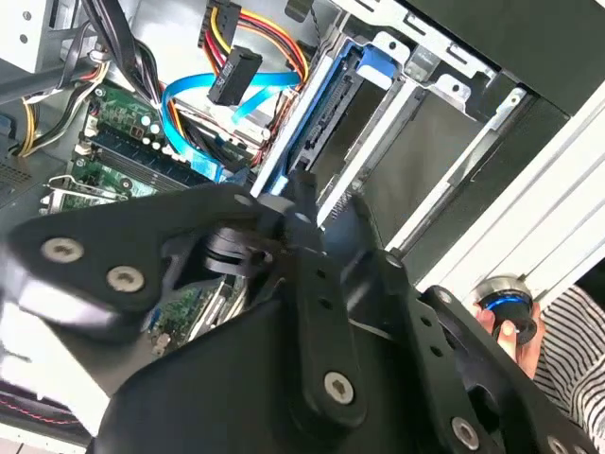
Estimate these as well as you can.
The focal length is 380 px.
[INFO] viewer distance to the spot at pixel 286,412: 63 mm
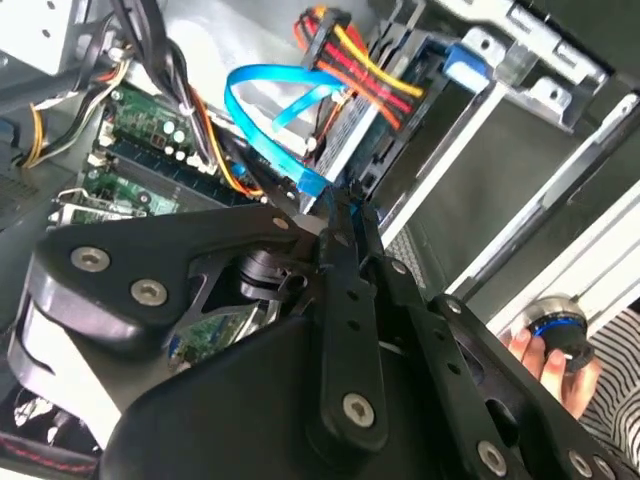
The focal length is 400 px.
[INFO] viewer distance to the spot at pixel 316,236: 119 mm
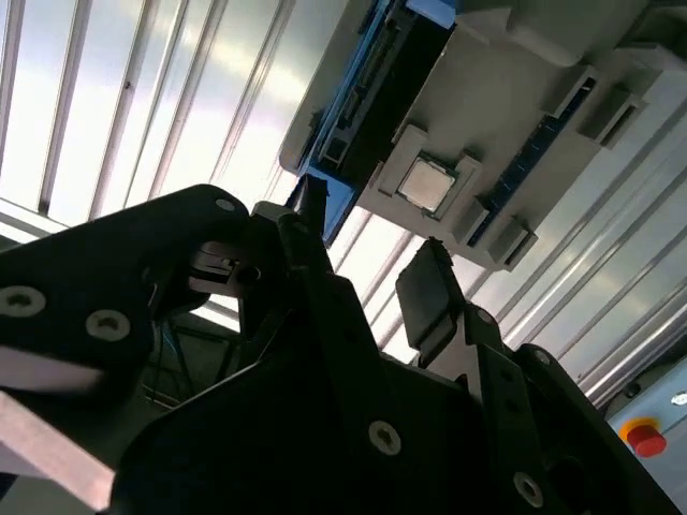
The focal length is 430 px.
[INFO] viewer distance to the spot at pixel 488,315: 120 mm
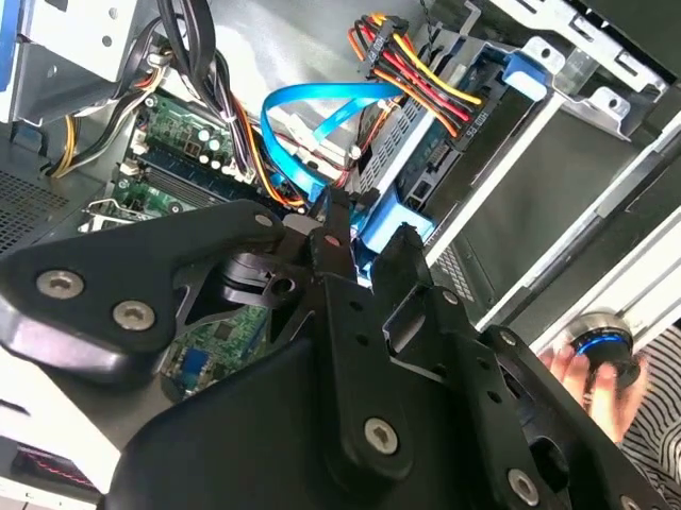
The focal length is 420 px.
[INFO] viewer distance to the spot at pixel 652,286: 406 mm
